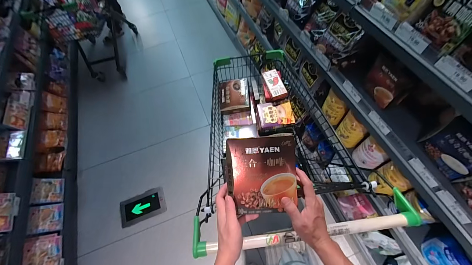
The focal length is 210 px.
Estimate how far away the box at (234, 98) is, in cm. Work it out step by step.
Edge pixels: (233, 79), (233, 111)
Physical size ≈ 17.1 cm
Size in pixels = 111 − 79 = 32 px
Distance = focal length × physical size ÷ size in pixels = 210 × 17.1 ÷ 32 = 112.2 cm
